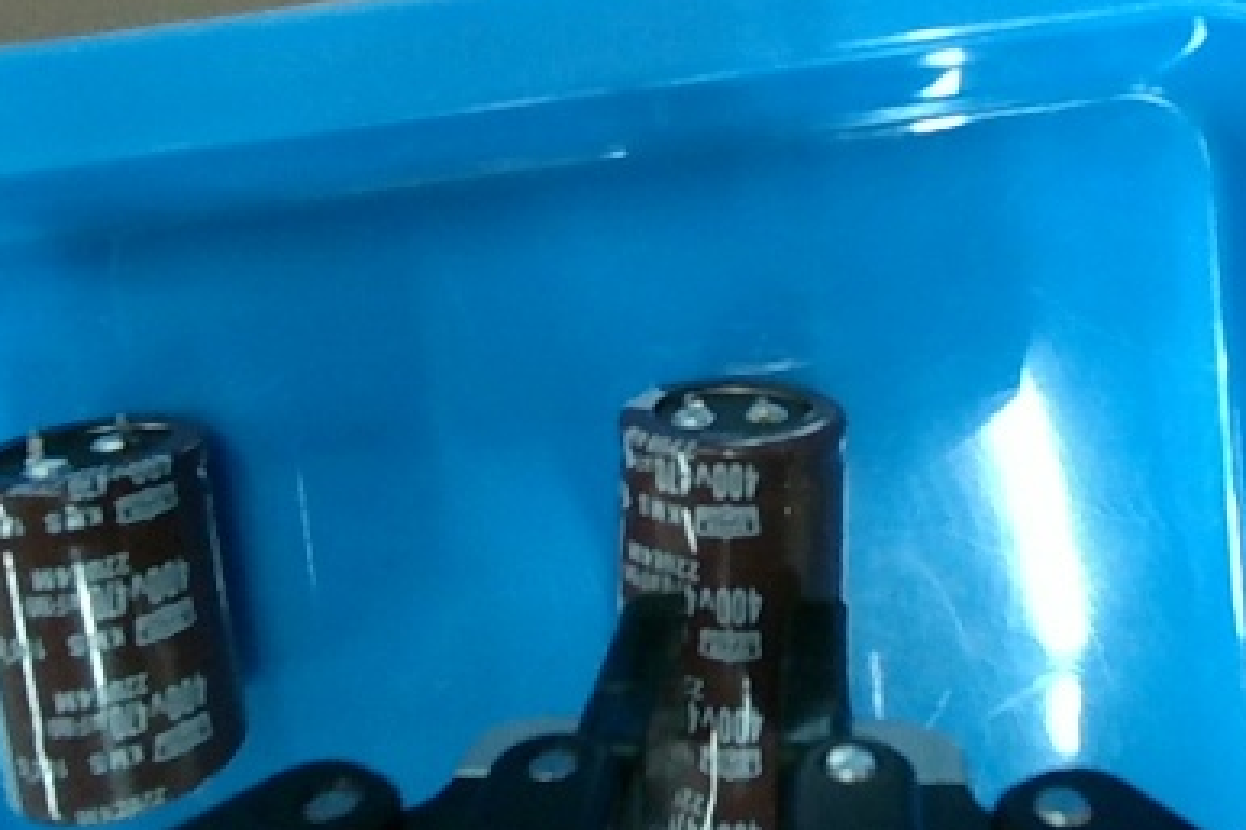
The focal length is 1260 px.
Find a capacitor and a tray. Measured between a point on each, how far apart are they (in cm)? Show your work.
Capacitor: at (85, 518), depth ≈ 15.7 cm
Tray: at (1105, 195), depth ≈ 17.8 cm
Difference across the image ≈ 14.0 cm
Depth difference = 17.8 - 15.7 = 2.1 cm
Total distance = √(difference across the image² + depth difference²) = √(14.0² + 2.1²) = 14.2 cm
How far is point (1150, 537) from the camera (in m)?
0.187
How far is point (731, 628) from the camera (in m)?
0.156
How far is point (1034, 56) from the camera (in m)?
0.156
